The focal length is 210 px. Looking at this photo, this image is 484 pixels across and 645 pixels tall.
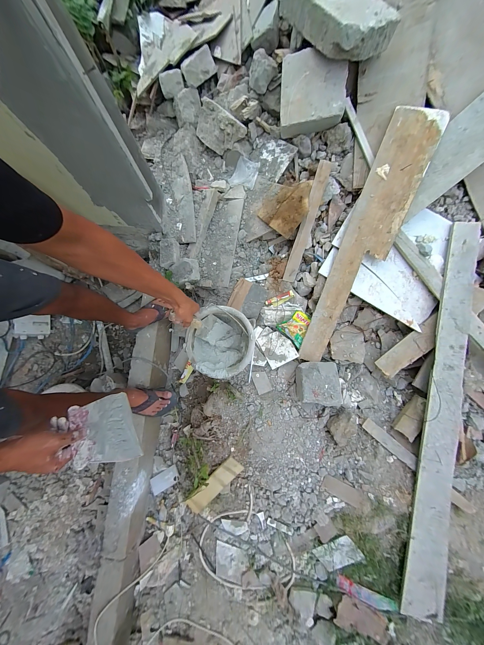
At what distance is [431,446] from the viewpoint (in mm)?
774

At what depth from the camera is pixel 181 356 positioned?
1.091m

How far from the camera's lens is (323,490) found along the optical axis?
0.833 meters

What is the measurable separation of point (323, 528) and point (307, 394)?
0.556m

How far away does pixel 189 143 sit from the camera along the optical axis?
0.971 meters

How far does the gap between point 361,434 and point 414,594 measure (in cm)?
56.6

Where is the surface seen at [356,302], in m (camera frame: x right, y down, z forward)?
(0.468, -0.082, 0.856)

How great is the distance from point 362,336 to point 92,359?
1.354m

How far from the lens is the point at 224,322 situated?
848 mm

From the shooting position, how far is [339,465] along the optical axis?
848 mm

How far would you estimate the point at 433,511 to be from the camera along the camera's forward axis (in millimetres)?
767

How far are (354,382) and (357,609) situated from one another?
0.862m

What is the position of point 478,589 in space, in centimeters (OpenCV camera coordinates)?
(88.7, 100.2, 78.6)

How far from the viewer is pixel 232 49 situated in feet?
2.706

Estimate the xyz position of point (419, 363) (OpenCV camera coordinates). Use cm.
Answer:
(72.9, 17.0, 85.9)

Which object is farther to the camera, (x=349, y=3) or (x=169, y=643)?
(x=169, y=643)

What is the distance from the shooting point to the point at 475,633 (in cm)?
78.9

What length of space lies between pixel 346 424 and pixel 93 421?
825 mm

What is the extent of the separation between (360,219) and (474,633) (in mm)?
1627

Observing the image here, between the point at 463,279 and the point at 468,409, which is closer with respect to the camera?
the point at 463,279

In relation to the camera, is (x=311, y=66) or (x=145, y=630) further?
(x=145, y=630)
